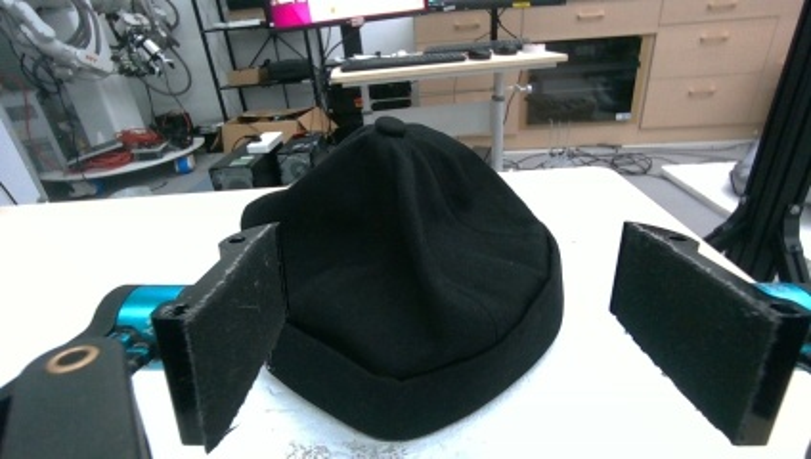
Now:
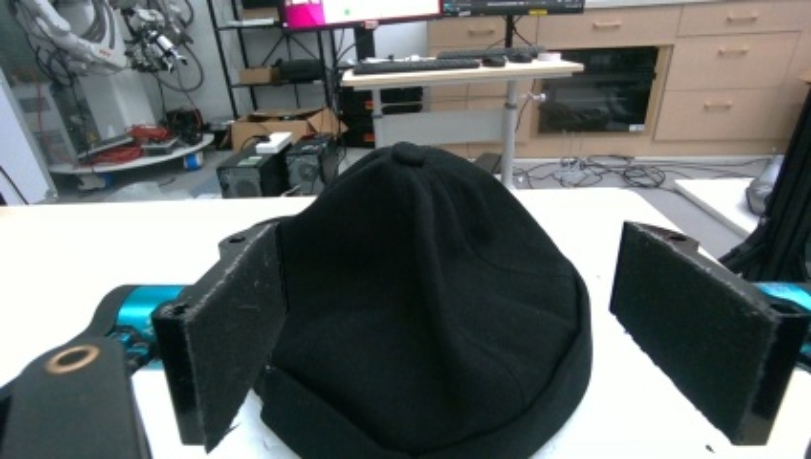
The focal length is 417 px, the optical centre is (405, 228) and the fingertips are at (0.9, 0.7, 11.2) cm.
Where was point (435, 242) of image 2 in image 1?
[417, 202]
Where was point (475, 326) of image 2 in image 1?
[454, 274]
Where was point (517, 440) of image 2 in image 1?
[492, 368]
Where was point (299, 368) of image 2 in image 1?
[299, 317]
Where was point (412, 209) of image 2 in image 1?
[395, 174]
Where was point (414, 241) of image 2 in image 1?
[397, 202]
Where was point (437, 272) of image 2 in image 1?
[418, 227]
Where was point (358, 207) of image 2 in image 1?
[347, 176]
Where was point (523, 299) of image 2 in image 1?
[499, 254]
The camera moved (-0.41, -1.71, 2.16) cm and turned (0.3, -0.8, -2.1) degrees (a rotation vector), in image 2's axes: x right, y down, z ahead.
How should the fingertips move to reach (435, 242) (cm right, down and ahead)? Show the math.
Match in image 1: (417, 202)
Lens distortion: small
Without the rotation = (417, 202) rotated by (-0.3, 0.8, 2.1) degrees = (424, 205)
Disparity in y = 205 - 242 = -37 px
Pixels from centre = 205 - 228 = -23 px
Depth = (focal length * move down - pixels from centre * move ahead) / disparity = (417 * (-1.71) - (-23) * 2.16) / (-37) = (-713.07 - (-49.68)) / (-37) = -663.39 / (-37) = 17.9 cm
Right of the camera = (x - centre x) * depth / focal length = (435 - 405) * 17.9 / 417 = 1.3 cm
Down from the camera = (y - centre y) * depth / focal length = (242 - 228) * 17.9 / 417 = 0.6 cm
From the fingertips = (right, down, depth) - fingertips = (1.3, 0.6, 17.9) - (0.9, 0.7, 11.2) = (0.4, -0.1, 6.7) cm
If I closed now, would that point be between the fingertips? no
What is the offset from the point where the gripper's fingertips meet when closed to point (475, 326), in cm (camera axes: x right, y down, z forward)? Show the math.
Match in image 1: (454, 274)
Lens distortion: small
Without the rotation = (454, 274) rotated by (-0.3, 0.8, 2.1) degrees = (458, 278)
Disparity in y = 278 - 326 = -48 px
Pixels from centre = 278 - 228 = 50 px
Depth = (focal length * move down - pixels from centre * move ahead) / disparity = (417 * (-1.71) - 50 * 2.16) / (-48) = (-713.07 - 108) / (-48) = -821.07 / (-48) = 17.1 cm
Right of the camera = (x - centre x) * depth / focal length = (475 - 405) * 17.1 / 417 = 2.9 cm
Down from the camera = (y - centre y) * depth / focal length = (326 - 228) * 17.1 / 417 = 4.0 cm
From the fingertips = (right, down, depth) - fingertips = (2.9, 4.0, 17.1) - (0.9, 0.7, 11.2) = (2.0, 3.3, 5.9) cm
If I closed now, would that point be between the fingertips? no
